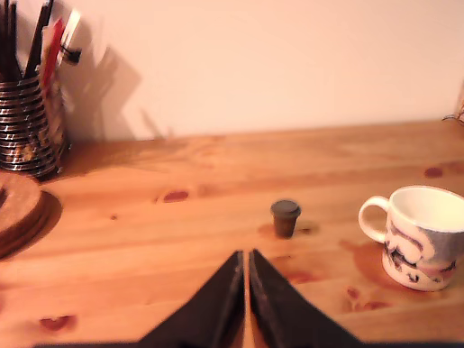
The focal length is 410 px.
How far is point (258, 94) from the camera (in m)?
0.759
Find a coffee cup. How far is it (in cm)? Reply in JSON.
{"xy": [421, 235], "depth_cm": 39.2}
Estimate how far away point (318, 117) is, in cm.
80.7
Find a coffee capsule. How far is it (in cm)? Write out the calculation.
Location: (285, 218)
Opposite edges: (283, 199), (291, 236)
Apparent size = sqrt((291 - 283)^2 + (236 - 199)^2) = 38 px
Physical size ≈ 4.6 cm
Distance from the camera = focal length * physical size / apparent size = 410 * 4.6 / 38 = 49.6 cm
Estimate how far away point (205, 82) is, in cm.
72.9
